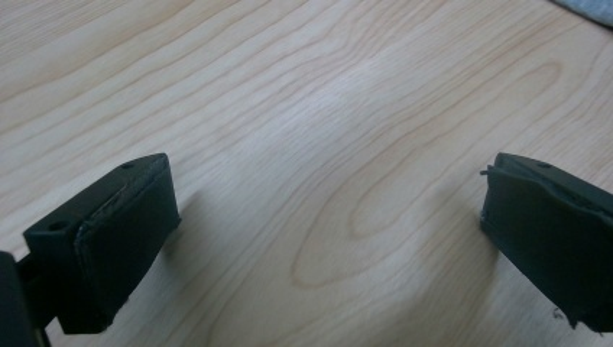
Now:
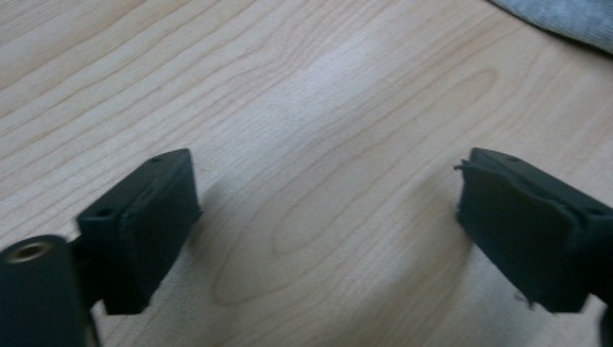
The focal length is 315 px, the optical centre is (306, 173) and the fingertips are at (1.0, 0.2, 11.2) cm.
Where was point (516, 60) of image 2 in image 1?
[580, 54]
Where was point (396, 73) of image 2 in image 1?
[460, 64]
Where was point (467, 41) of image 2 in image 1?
[529, 35]
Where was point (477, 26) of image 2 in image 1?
[538, 21]
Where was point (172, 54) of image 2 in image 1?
[225, 50]
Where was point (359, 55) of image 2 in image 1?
[422, 47]
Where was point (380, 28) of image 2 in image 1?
[442, 21]
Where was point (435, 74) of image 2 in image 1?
[500, 66]
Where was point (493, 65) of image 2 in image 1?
[558, 58]
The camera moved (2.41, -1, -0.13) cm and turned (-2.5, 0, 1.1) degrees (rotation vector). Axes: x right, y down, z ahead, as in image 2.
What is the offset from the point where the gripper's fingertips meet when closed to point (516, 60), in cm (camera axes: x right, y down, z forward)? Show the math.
In image 1: (580, 54)
Lens distortion: small
Without the rotation = (580, 54) rotated by (2.5, 0, -1.1) degrees = (582, 33)
Disparity in x = 582 - 516 = 66 px
Pixels from centre = 582 - 306 = 276 px
Depth = (focal length * move right - pixels from centre * move ahead) / disparity = (315 * 2.41 - 276 * (-0.13)) / 66 = (759.15 - (-35.88)) / 66 = 795.03 / 66 = 12.0 cm
Right of the camera = (x - centre x) * depth / focal length = (516 - 306) * 12.0 / 315 = 8.0 cm
Down from the camera = (y - centre y) * depth / focal length = (60 - 173) * 12.0 / 315 = -4.3 cm
From the fingertips = (right, down, depth) - fingertips = (8.0, -4.3, 12.0) - (1.0, 0.2, 11.2) = (7.0, -4.5, 0.8) cm
Between the fingers? no
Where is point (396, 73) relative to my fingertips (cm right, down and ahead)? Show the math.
In image 1: (460, 64)
Lens distortion: small
Without the rotation = (460, 64) rotated by (2.5, 0, -1.1) degrees = (460, 45)
Disparity in x = 460 - 396 = 64 px
Pixels from centre = 460 - 306 = 154 px
Depth = (focal length * move right - pixels from centre * move ahead) / disparity = (315 * 2.41 - 154 * (-0.13)) / 64 = (759.15 - (-20.02)) / 64 = 779.17 / 64 = 12.2 cm
Right of the camera = (x - centre x) * depth / focal length = (396 - 306) * 12.2 / 315 = 3.5 cm
Down from the camera = (y - centre y) * depth / focal length = (73 - 173) * 12.2 / 315 = -3.9 cm
From the fingertips = (right, down, depth) - fingertips = (3.5, -3.9, 12.2) - (1.0, 0.2, 11.2) = (2.5, -4.1, 1.0) cm
Between the fingers? no
